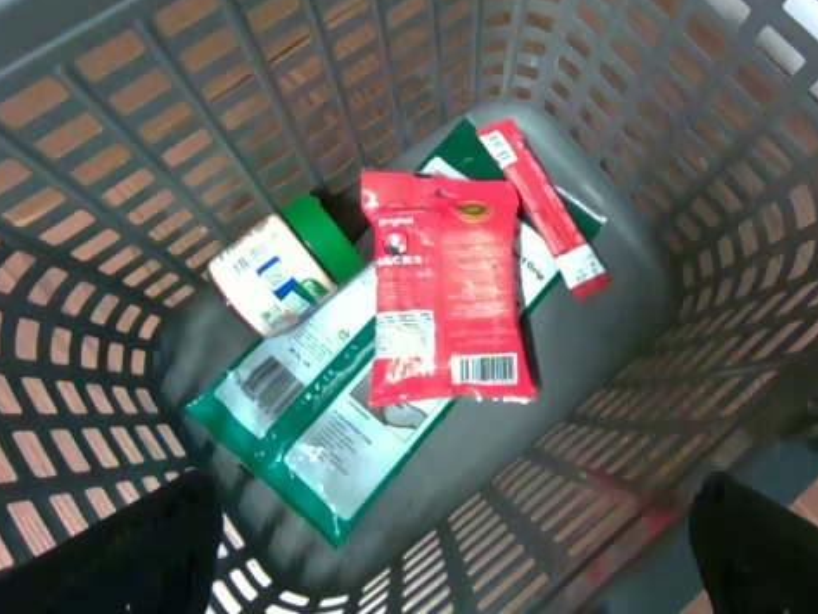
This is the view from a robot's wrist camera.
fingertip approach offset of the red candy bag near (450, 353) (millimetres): 247
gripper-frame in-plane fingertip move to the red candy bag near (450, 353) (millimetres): 1 to the left, 120 down
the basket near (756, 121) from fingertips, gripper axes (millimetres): 161 to the right, 28 up, 237 forward
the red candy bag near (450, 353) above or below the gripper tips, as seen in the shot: above
